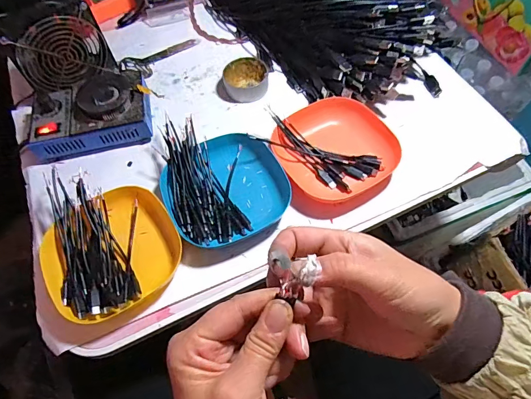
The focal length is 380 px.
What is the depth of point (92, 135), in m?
0.477
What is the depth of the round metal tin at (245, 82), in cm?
54.4
